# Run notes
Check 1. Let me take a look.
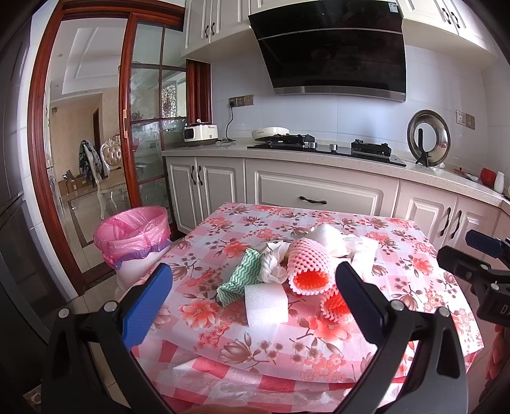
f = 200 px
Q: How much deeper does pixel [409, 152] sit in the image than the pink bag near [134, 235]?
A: Estimated 49.5 centimetres.
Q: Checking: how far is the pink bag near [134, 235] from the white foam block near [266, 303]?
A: 35.7 centimetres or so.
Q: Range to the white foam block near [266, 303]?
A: I'd estimate 28.6 centimetres.
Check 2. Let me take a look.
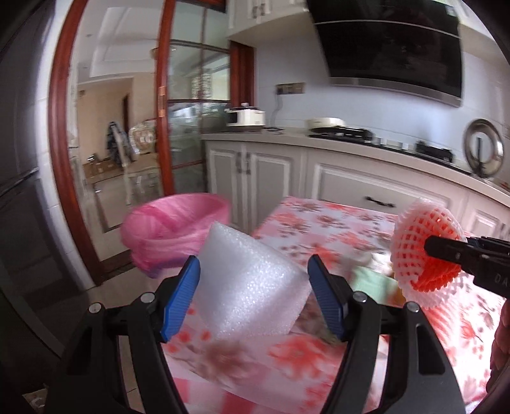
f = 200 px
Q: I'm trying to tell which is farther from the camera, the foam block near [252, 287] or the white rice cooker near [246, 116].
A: The white rice cooker is the farther one.
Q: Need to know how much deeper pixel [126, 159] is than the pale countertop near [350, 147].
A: It's 139.9 centimetres deeper.
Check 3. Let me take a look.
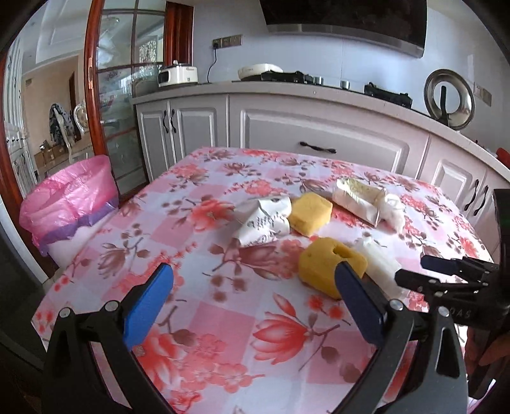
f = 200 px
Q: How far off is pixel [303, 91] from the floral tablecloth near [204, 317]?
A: ~61.7 centimetres
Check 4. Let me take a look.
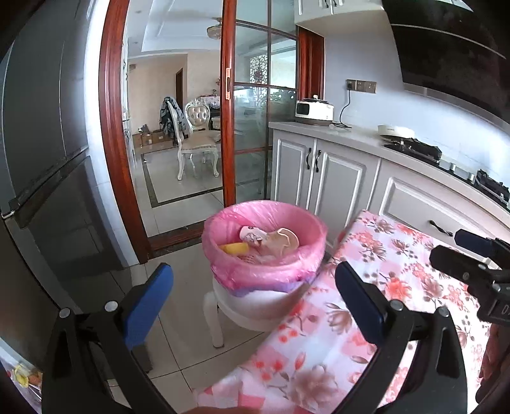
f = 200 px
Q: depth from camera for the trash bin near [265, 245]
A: Somewhere near 44.5 centimetres.
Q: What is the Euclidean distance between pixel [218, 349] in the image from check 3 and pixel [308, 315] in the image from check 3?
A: They're about 8.8 centimetres apart.
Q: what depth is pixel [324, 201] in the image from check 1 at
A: About 81.4 centimetres from the camera.
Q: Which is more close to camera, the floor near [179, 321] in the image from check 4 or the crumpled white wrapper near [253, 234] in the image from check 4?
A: Closer: the crumpled white wrapper
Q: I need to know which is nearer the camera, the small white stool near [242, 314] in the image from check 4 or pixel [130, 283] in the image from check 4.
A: Pretty sure it's the small white stool near [242, 314] in the image from check 4.
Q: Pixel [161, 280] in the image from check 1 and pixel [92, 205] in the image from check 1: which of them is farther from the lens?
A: Pixel [92, 205] in the image from check 1, by depth.
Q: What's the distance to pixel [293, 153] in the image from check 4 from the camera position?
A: The depth is 113.6 centimetres.
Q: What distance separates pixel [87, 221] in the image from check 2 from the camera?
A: Around 172.1 centimetres.
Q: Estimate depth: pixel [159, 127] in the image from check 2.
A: The camera is 110.9 centimetres from pixel [159, 127] in the image from check 2.
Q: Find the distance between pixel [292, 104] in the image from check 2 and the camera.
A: Estimated at 133.5 centimetres.
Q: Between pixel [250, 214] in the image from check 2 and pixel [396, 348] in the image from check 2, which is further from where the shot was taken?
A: Pixel [250, 214] in the image from check 2, by depth.
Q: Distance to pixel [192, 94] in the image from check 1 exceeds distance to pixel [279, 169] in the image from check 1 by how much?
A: 64.8 centimetres behind.
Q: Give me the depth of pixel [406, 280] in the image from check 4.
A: Somewhere near 32.8 centimetres.
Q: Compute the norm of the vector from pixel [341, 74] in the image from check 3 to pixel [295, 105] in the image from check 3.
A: My estimate is 60.6 centimetres.
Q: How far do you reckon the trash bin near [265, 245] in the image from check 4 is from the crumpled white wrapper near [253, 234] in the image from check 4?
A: approx 4.2 centimetres
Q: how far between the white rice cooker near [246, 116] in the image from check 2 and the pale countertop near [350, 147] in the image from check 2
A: They're about 82.9 centimetres apart.
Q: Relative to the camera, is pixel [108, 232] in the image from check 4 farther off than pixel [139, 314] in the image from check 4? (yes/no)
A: Yes
